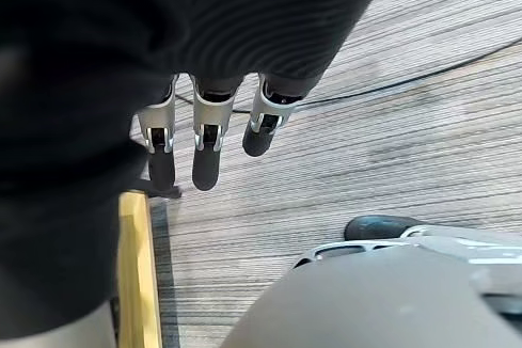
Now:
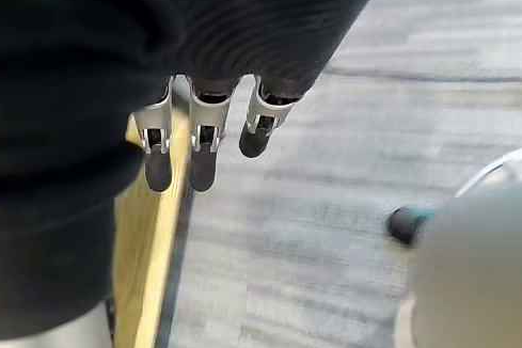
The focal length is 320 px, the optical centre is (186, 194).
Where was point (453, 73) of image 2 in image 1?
[356, 89]
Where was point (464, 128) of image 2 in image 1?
[382, 136]
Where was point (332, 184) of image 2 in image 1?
[286, 213]
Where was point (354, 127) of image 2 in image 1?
[289, 157]
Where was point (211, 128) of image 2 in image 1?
on the gripper
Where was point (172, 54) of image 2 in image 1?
on the gripper
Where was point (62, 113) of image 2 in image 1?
on the gripper
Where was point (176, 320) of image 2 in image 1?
out of view
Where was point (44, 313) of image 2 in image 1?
on the gripper
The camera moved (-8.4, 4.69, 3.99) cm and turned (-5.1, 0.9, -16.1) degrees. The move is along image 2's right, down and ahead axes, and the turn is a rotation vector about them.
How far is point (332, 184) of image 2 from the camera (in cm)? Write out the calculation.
Match in image 1: (286, 213)
Lens distortion: small
Without the rotation = (286, 213) rotated by (5.1, -0.9, 16.1) degrees = (275, 211)
Parallax in x = 275 - 332 = -57 px
Pixels from centre = 275 - 186 = 89 px
Depth = (focal length * move right - pixels from centre * move ahead) / parallax = (320 * (-8.4) - 89 * 3.99) / (-57) = (-2688 - 355.11) / (-57) = -3043.11 / (-57) = 53.4 cm
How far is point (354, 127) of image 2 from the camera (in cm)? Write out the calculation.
Match in image 1: (289, 157)
Lens distortion: small
Without the rotation = (289, 157) rotated by (5.1, -0.9, 16.1) degrees = (295, 158)
Parallax in x = 295 - 354 = -59 px
Pixels from centre = 295 - 186 = 109 px
Depth = (focal length * move right - pixels from centre * move ahead) / parallax = (320 * (-8.4) - 109 * 3.99) / (-59) = (-2688 - 434.91) / (-59) = -3122.91 / (-59) = 52.9 cm
